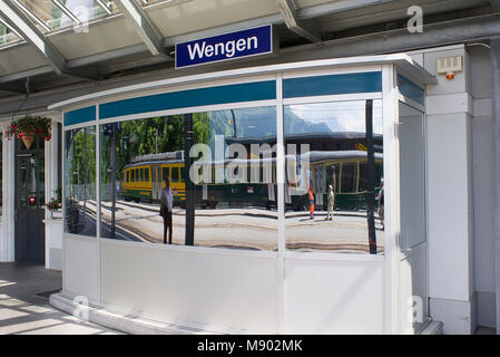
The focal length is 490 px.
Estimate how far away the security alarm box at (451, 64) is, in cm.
470.3
